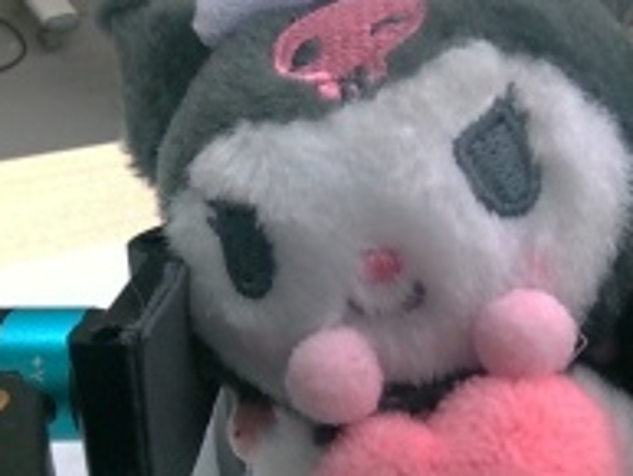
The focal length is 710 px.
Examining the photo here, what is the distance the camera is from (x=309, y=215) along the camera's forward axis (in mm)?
77

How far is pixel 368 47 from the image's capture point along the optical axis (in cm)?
8.2

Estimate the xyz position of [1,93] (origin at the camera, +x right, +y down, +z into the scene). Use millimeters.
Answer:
(-548, -251, 1267)

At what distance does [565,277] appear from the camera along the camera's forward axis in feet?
0.264

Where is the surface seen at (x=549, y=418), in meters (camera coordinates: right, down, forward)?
(0.023, 0.018, 0.070)

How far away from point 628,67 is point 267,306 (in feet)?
0.165

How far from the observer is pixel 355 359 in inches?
3.00

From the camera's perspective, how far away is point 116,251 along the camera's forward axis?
265 mm

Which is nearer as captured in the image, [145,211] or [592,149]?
[592,149]

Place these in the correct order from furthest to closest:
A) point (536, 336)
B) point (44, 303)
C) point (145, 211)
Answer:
point (145, 211) > point (44, 303) > point (536, 336)

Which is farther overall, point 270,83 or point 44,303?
point 44,303

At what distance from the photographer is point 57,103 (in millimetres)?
1279

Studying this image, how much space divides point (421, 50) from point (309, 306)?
3.1cm

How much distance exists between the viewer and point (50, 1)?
1354 mm

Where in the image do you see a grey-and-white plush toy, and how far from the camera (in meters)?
(414, 201), 0.076 meters

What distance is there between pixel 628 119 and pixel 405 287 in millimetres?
32

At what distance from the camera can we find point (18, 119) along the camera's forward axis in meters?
1.231
